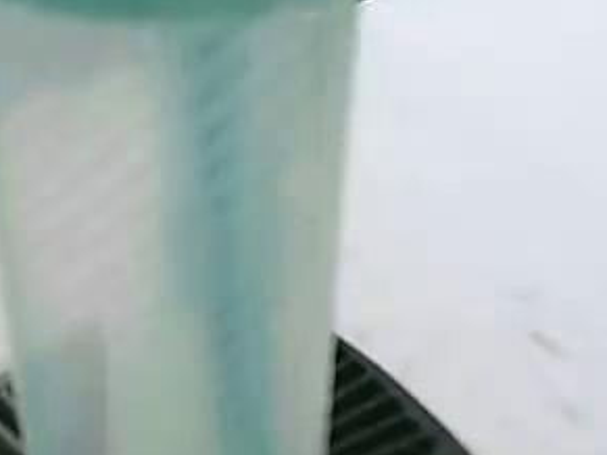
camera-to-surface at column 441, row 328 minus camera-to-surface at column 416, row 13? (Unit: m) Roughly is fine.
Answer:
-0.22 meters.
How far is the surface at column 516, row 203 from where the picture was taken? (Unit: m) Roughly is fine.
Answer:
0.39 meters.
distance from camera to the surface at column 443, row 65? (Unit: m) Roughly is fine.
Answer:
0.49 meters.
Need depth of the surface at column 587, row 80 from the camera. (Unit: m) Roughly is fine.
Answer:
0.48 meters.
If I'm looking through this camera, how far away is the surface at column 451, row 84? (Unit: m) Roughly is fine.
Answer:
0.48 meters.
